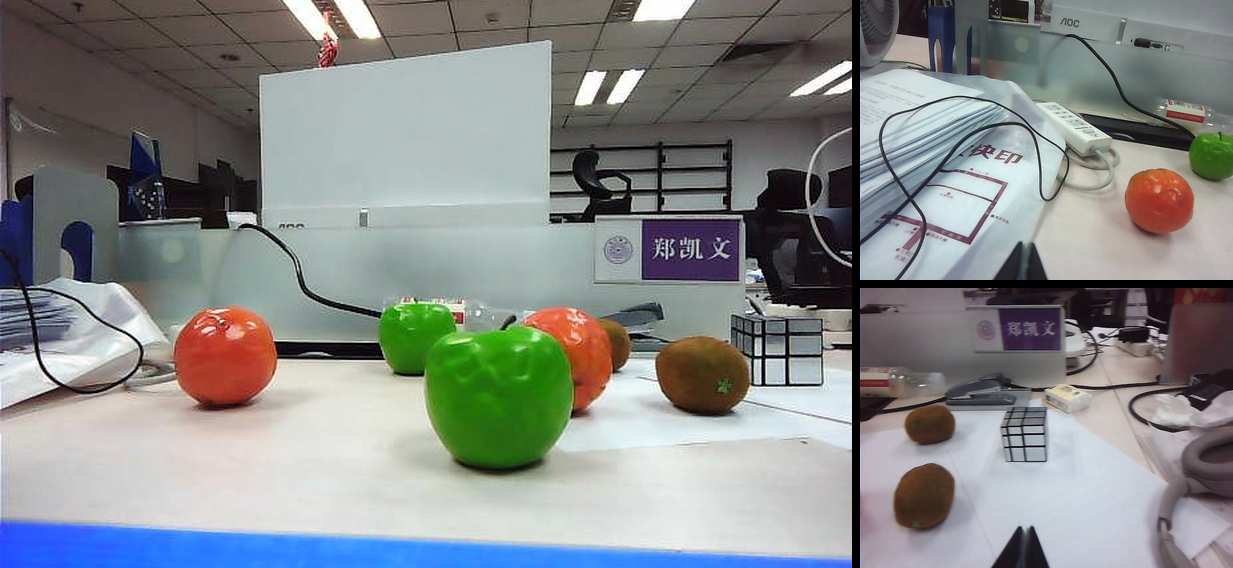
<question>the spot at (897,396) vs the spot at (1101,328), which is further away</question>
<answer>The spot at (1101,328) sits farther back.</answer>
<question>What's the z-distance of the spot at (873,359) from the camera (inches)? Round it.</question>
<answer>Approximately 23 inches.</answer>
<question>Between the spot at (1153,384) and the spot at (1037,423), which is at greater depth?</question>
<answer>My answer is the spot at (1153,384).</answer>
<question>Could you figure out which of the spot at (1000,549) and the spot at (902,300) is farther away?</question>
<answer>The spot at (902,300) is further.</answer>
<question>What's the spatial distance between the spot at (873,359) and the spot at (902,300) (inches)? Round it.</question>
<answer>Roughly 7 inches in a straight line.</answer>
